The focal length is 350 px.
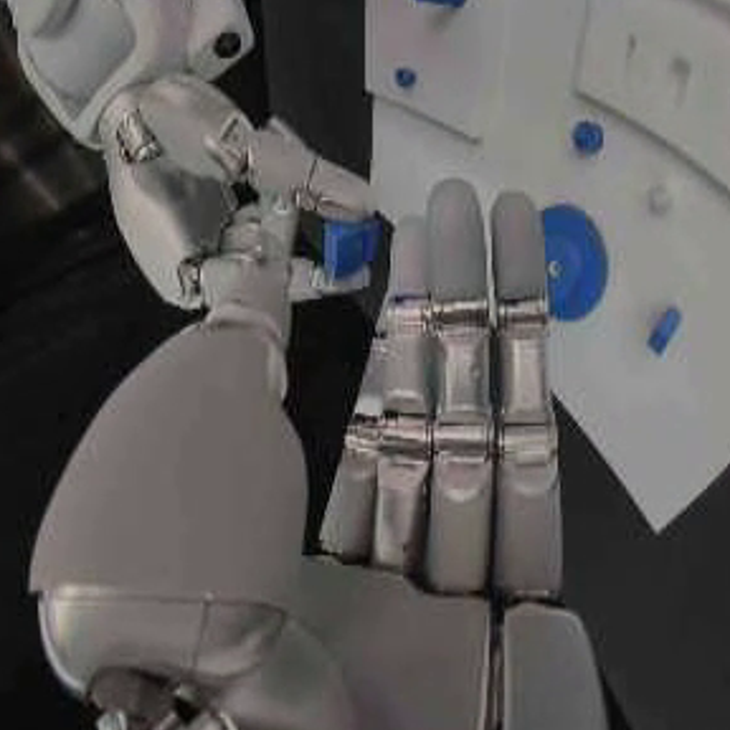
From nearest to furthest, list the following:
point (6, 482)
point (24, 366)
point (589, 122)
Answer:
point (589, 122) → point (6, 482) → point (24, 366)

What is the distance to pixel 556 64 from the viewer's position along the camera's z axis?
0.158m

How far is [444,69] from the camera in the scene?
0.212m

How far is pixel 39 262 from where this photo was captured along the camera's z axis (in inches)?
38.04

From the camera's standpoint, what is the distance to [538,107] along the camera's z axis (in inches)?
7.08

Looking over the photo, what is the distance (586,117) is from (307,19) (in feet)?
1.068

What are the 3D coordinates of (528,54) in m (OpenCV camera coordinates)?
(0.105, -0.148, 0.169)

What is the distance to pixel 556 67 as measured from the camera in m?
0.159

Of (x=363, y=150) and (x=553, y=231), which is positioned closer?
(x=553, y=231)

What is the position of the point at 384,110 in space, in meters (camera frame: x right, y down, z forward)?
(0.023, -0.184, 0.286)

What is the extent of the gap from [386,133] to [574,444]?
262 mm

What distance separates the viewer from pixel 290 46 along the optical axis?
0.374m

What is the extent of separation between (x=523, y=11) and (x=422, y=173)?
0.454ft

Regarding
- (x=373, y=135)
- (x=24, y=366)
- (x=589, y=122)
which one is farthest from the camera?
(x=24, y=366)

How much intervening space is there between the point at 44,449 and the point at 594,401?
0.951 meters

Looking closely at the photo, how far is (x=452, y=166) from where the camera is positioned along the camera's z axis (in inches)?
9.96

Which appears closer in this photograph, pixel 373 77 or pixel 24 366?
pixel 373 77

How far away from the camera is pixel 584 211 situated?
18.3 centimetres

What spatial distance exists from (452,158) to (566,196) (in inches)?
3.70

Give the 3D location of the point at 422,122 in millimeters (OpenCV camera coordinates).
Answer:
(51, -156, 258)

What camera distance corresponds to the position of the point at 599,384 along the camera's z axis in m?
0.206

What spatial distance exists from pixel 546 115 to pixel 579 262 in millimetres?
73

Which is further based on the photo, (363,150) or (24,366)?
(24,366)
